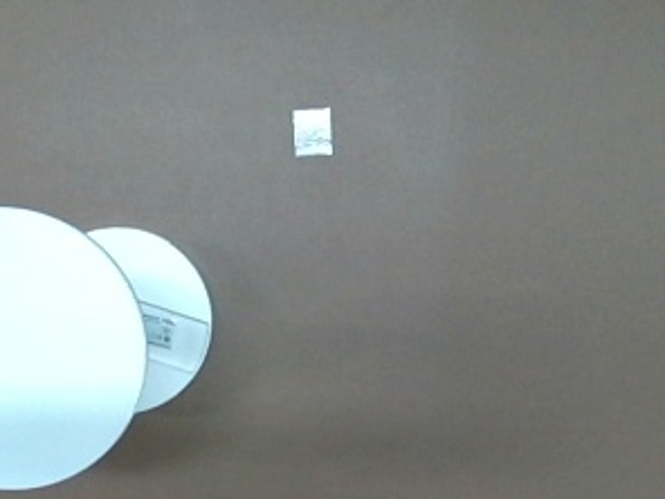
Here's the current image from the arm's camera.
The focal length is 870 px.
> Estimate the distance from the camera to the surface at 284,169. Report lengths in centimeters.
57.7
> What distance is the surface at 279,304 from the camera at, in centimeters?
57.7
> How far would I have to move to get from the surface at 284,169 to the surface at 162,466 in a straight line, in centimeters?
21.2
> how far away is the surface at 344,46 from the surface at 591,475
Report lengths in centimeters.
33.0
